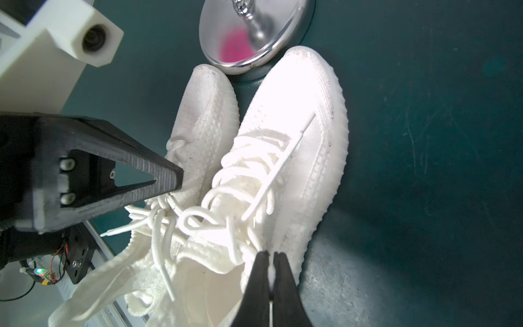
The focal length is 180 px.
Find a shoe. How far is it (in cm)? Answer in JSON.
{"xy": [267, 200], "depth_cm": 12.3}
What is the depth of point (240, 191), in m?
0.127
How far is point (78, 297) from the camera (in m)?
0.131
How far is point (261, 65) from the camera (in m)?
0.211
